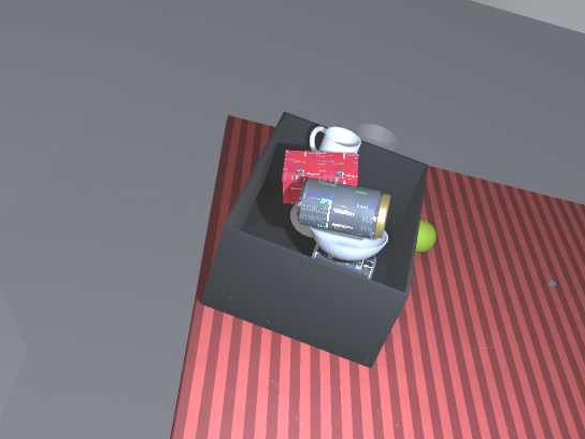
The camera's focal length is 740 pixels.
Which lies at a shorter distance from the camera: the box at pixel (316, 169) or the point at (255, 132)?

box at pixel (316, 169)

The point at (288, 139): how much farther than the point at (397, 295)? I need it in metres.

0.35

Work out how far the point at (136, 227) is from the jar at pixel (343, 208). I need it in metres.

1.59

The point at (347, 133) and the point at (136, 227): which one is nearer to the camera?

point at (347, 133)

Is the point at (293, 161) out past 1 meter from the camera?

yes

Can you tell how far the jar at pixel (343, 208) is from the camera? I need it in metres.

1.22

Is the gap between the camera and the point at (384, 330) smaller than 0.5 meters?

no

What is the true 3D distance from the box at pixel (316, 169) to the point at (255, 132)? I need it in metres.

0.42

